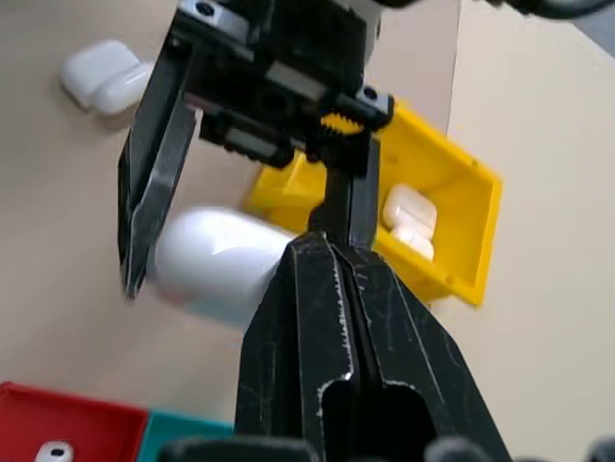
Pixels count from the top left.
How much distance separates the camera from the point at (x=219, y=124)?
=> The depth is 6.3 in.
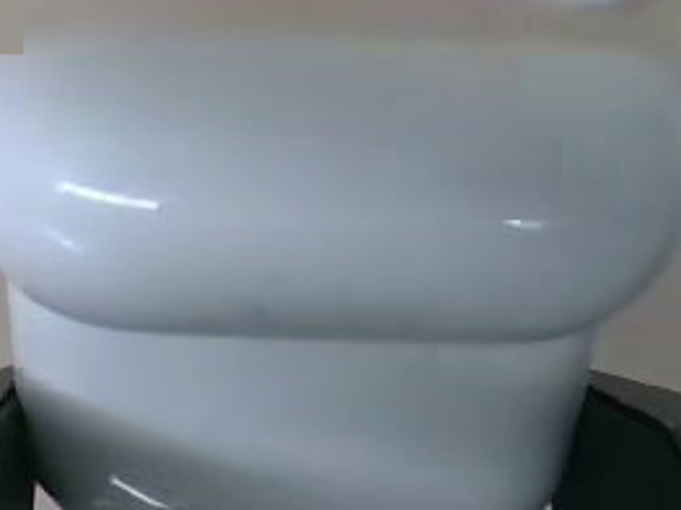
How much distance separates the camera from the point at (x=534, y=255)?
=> The depth is 2.9 in.
